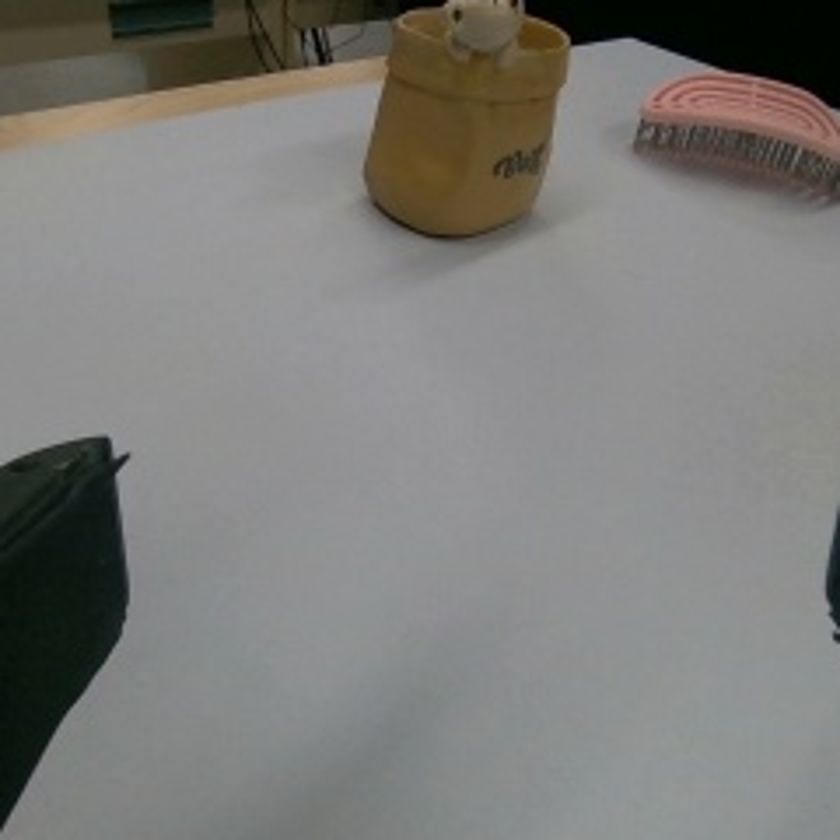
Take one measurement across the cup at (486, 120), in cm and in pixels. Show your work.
Physical size ≈ 7.4 cm
Edge pixels: (378, 98), (549, 134)
Size in the image = √((549 - 378)² + (134 - 98)²) = 175 px
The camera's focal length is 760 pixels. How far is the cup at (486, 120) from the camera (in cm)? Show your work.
Depth = focal length × physical size / size in the image = 760 × 7.4 / 175 = 32.1 cm
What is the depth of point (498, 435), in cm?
24.0
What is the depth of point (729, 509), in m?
0.23
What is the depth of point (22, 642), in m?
0.07
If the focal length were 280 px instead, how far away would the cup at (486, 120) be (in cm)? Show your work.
Depth = focal length × physical size / size in the image = 280 × 7.4 / 175 = 11.8 cm
